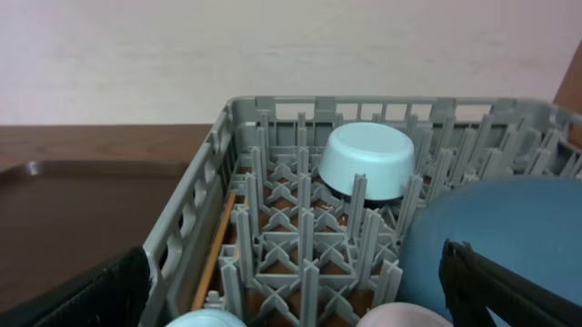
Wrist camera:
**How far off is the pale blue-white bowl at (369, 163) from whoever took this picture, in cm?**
Close to 30.9 centimeters.

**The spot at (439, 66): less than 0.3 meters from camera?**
No.

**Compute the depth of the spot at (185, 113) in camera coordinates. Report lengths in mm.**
It's 611 millimeters away.

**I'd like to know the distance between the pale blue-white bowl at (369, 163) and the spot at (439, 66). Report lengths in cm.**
Straight line: 38.6 centimeters.

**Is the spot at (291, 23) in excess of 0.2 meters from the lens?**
Yes.

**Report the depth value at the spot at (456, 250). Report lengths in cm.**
I'd say 8.5 centimeters.

